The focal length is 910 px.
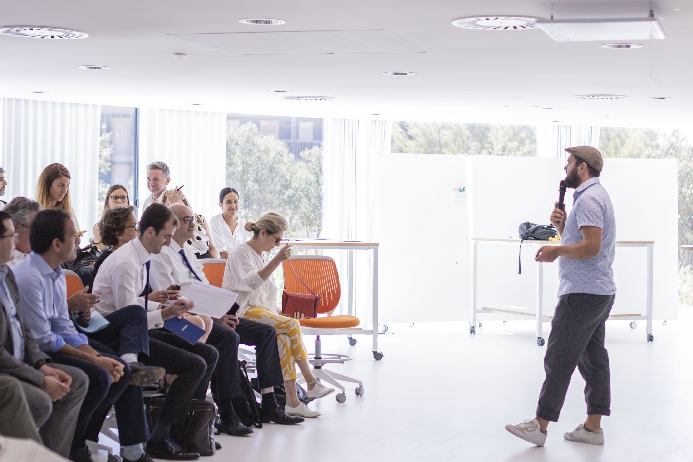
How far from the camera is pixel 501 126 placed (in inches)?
622

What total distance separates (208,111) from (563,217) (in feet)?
23.0

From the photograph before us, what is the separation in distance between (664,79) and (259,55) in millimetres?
3259

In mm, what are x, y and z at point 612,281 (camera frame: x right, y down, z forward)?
(1444, 271, 5006)

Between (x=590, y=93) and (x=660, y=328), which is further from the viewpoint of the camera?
(x=660, y=328)

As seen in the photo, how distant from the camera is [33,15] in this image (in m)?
4.94

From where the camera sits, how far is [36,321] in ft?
12.5

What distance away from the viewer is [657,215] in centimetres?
1110

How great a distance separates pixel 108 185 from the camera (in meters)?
11.9

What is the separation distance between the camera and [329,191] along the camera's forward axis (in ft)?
39.5

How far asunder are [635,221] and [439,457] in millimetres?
6981

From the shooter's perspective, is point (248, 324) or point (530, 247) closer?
point (248, 324)

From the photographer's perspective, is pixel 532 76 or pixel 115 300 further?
pixel 532 76

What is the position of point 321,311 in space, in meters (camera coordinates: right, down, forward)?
(-0.20, 0.64, 7.18)

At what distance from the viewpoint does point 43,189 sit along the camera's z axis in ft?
18.8

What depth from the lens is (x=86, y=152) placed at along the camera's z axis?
35.5 ft

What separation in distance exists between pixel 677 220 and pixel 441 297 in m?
3.09

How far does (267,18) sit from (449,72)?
8.05ft

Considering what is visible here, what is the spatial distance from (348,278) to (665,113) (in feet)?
14.0

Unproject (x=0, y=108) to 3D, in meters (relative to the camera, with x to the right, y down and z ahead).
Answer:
(-3.91, -1.38, 10.07)

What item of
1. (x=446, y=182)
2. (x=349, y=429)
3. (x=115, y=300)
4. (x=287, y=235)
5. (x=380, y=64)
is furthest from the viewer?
(x=287, y=235)

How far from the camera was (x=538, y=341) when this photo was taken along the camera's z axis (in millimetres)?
9085

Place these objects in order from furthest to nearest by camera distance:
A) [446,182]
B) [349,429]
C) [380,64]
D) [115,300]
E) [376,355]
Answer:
1. [446,182]
2. [376,355]
3. [380,64]
4. [349,429]
5. [115,300]
